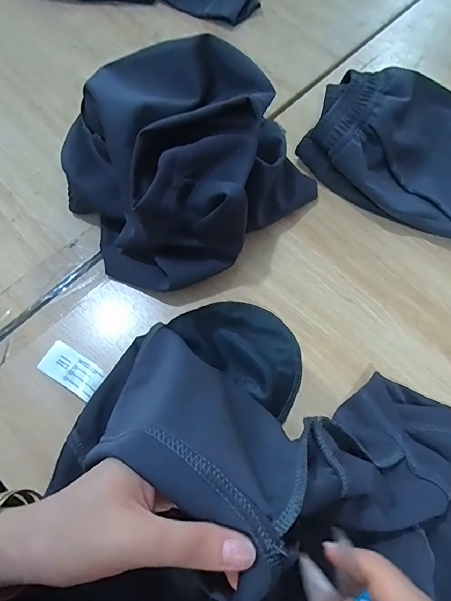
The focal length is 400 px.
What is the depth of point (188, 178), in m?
0.33
